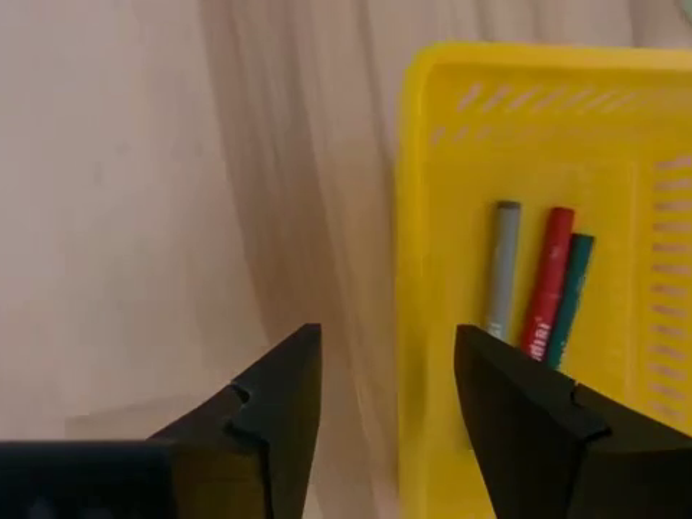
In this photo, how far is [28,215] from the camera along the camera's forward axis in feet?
0.45

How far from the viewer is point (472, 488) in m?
0.16

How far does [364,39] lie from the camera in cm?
14.7

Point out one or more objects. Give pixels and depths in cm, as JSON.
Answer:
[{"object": "yellow bin", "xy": [613, 317], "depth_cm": 16.3}]

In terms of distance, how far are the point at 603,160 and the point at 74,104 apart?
0.17 m

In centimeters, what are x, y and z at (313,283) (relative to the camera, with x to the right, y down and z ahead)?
(-1.0, 0.8, 15.1)

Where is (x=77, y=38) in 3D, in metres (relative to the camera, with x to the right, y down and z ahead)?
(-0.078, -0.064, 0.136)

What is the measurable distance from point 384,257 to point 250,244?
4.3cm

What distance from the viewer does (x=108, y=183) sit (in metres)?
0.14

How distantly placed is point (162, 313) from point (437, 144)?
99 mm

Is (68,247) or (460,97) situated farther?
(68,247)

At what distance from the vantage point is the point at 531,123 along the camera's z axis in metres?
0.13

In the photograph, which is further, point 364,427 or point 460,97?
point 364,427

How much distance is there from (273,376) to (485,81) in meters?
0.08

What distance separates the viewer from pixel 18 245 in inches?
5.41

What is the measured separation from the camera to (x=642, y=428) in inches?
2.40

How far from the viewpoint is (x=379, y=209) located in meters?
0.15
